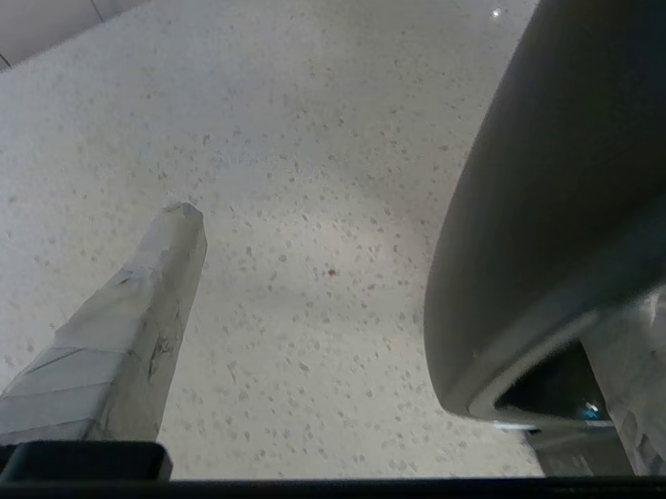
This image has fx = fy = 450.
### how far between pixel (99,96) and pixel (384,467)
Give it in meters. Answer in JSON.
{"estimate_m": 0.270}

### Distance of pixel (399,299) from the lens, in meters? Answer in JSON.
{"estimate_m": 0.207}

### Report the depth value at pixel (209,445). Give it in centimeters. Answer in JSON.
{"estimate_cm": 18.1}

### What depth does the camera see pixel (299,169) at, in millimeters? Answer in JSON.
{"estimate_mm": 246}

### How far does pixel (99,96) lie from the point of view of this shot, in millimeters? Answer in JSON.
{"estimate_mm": 281}

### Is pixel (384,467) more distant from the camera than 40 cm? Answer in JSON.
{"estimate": false}

